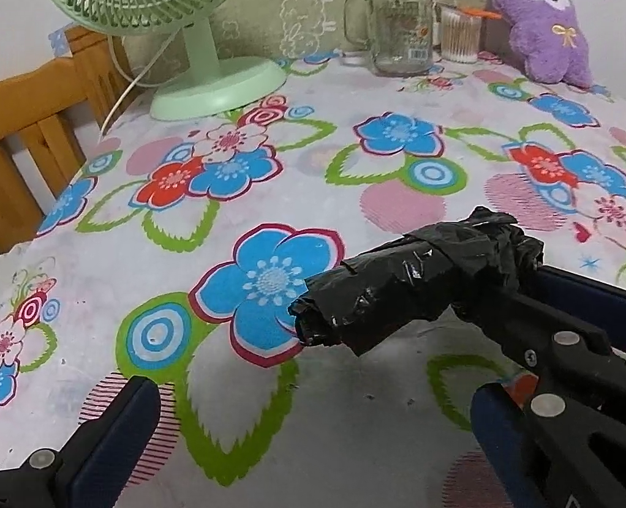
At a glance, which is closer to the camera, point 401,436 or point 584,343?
point 584,343

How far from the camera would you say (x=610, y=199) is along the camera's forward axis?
8.53 inches

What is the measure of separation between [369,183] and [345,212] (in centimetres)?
3.5

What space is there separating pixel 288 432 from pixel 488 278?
0.10 metres

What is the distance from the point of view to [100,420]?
0.266ft

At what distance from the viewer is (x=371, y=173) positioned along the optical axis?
256 millimetres

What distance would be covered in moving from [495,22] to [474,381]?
53.6 cm

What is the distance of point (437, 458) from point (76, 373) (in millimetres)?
178

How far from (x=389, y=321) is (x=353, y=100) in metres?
0.30

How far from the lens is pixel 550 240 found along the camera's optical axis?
19.4 centimetres

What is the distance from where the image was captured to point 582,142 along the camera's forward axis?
0.28 meters

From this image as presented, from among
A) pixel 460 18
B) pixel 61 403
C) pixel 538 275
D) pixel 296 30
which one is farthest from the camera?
pixel 296 30

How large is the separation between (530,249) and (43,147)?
688mm

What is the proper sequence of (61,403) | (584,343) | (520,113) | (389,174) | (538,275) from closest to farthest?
(584,343) < (538,275) < (61,403) < (389,174) < (520,113)

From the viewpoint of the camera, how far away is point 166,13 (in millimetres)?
274

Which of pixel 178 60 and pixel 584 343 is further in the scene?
pixel 178 60

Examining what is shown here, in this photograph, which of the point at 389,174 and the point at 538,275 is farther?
the point at 389,174

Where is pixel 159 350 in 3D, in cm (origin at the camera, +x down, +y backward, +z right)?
(4.7, -17.1, -7.6)

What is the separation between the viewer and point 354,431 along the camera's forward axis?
5.32 inches

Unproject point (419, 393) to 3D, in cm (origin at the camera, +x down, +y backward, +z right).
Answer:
(5.7, -14.3, 4.4)

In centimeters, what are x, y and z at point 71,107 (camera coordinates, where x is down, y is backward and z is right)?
(-24.3, -48.8, -39.0)

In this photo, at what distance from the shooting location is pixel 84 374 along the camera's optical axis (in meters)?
0.16

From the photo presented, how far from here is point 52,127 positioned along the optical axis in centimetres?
48.7
